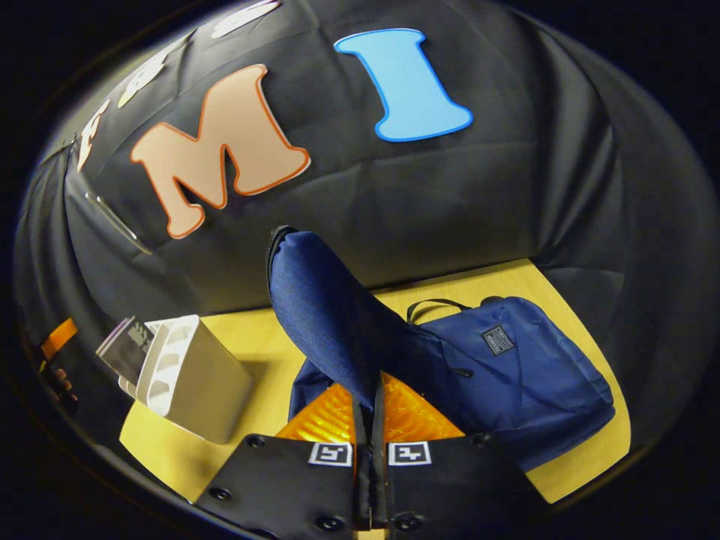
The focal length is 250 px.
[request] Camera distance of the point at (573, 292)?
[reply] 17.0 in or so.
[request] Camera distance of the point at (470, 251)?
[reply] 19.6 in or so.
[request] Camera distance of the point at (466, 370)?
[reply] 10.2 in or so.
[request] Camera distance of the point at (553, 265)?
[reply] 18.9 in or so.
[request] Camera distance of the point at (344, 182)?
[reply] 16.5 in or so.
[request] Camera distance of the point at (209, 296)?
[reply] 25.2 in or so.
